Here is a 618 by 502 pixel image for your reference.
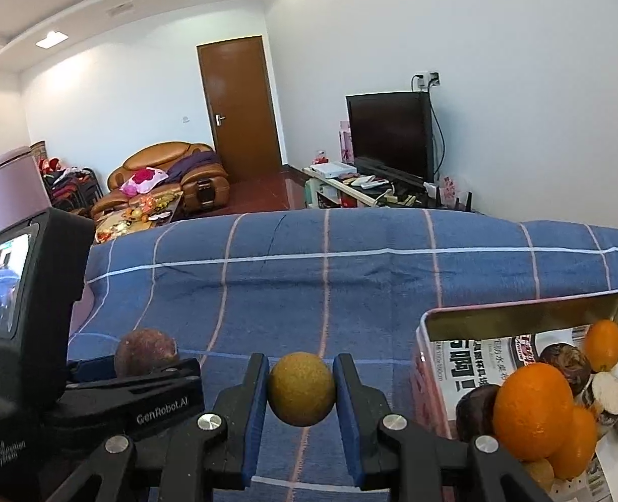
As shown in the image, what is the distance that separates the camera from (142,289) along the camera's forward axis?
0.294m

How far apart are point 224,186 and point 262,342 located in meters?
3.114

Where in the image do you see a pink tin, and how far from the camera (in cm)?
(426,374), 14.0 cm

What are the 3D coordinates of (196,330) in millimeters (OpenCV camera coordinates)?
(-95, 67, 245)

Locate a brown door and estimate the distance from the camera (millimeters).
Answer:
[241,107], 3854 millimeters

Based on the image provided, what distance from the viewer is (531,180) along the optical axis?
955 millimetres

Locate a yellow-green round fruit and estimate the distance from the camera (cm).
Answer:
(302, 388), 9.7 cm

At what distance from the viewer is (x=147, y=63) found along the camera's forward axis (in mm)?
3149

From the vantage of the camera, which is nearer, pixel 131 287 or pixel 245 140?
pixel 131 287

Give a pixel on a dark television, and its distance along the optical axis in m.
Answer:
(390, 135), 1.574 m

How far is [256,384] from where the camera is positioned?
9.1cm

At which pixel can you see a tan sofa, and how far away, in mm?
(207, 192), 3066 mm

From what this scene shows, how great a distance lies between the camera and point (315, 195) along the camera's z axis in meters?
2.394

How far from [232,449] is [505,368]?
0.616 feet

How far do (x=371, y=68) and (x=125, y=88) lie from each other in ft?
10.702

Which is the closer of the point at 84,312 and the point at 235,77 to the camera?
the point at 84,312

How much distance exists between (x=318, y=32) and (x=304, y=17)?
0.388 meters

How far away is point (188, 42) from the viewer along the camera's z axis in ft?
10.642

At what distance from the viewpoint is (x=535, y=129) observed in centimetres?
86.7

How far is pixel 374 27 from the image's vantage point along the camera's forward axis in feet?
5.144

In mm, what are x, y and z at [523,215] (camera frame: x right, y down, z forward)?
(871, -165, 1034)
